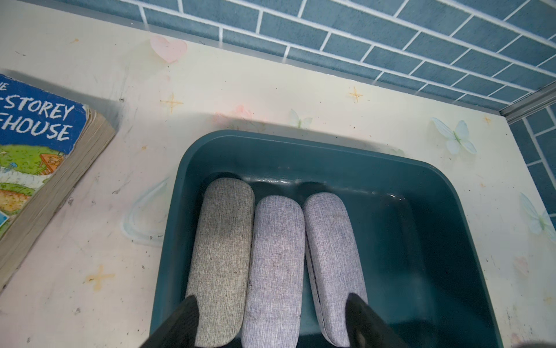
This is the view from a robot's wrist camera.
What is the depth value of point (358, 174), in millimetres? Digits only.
275
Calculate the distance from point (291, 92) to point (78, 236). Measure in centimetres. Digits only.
33.7
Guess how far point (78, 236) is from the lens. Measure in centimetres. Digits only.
20.4
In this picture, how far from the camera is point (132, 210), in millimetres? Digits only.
224
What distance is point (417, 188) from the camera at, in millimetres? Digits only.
285
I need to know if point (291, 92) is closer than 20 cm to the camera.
No.
